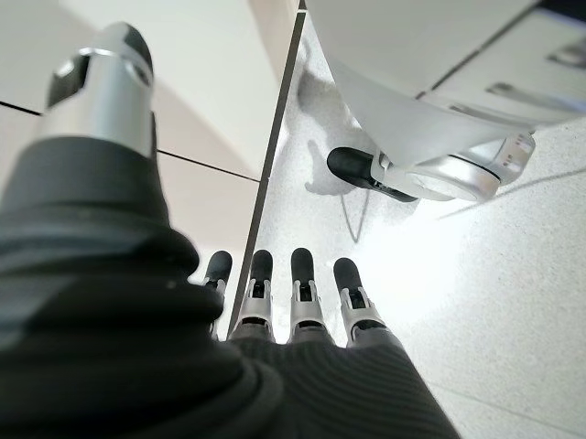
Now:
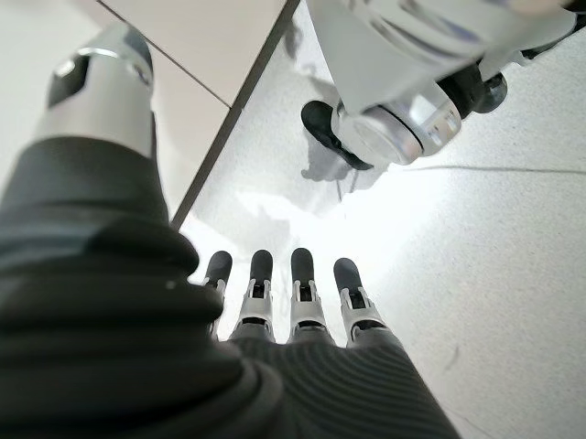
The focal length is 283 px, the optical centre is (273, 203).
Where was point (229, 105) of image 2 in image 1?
[258, 180]
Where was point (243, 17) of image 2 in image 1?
[252, 102]
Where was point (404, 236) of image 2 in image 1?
[482, 257]
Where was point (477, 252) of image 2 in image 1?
[570, 252]
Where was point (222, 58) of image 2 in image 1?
[244, 143]
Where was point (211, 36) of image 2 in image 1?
[230, 129]
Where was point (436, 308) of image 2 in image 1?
[549, 328]
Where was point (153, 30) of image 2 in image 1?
[185, 147]
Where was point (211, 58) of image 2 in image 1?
[234, 148]
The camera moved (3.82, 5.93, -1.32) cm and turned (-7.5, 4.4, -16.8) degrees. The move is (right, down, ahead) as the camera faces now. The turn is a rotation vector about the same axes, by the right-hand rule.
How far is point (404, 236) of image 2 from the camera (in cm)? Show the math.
In image 1: (482, 257)
Lens distortion: too large to triangulate
Depth by eye: about 57.8 cm
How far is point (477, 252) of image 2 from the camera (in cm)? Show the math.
In image 1: (570, 252)
Lens distortion: too large to triangulate
Depth by eye: about 56.8 cm
